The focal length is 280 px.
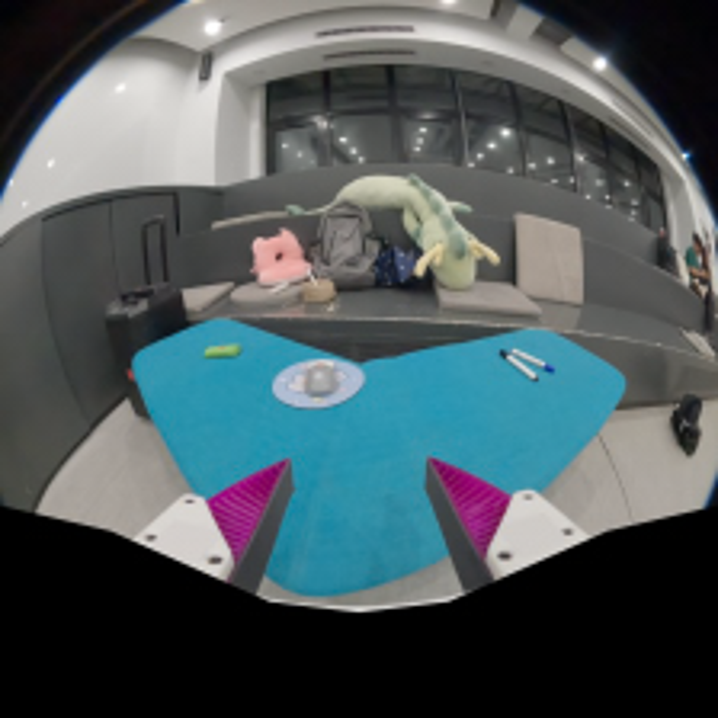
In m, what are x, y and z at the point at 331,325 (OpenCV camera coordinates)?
(-0.101, -0.119, 1.020)

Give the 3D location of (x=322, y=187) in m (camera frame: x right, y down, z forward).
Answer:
(-0.274, -1.252, 1.780)

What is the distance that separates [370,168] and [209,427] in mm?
1956

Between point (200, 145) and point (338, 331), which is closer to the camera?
point (338, 331)

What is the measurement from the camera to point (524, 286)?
1.283m

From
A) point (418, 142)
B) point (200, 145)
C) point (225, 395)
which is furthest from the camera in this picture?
point (418, 142)

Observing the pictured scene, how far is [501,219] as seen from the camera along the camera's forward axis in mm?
1235

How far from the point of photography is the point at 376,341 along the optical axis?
3.347ft

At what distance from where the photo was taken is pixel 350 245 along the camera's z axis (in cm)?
129.0

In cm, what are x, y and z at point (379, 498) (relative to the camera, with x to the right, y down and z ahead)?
(2.8, 19.1, 34.7)

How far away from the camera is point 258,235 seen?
1.471m

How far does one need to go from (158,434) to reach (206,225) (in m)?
1.606

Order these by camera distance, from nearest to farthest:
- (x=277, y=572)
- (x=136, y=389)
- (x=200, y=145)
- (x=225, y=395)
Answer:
(x=277, y=572) → (x=225, y=395) → (x=136, y=389) → (x=200, y=145)

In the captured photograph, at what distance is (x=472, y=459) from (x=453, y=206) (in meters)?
1.340

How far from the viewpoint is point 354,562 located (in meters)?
0.265

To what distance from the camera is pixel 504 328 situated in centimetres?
91.5

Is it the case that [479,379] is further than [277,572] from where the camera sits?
Yes

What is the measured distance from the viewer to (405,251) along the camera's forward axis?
129.2 centimetres

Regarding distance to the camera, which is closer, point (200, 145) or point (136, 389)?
point (136, 389)

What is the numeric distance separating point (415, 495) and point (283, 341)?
62.7cm

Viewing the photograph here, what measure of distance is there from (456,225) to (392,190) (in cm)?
44.0

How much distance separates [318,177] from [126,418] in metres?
2.011

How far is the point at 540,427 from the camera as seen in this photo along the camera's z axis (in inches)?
17.26
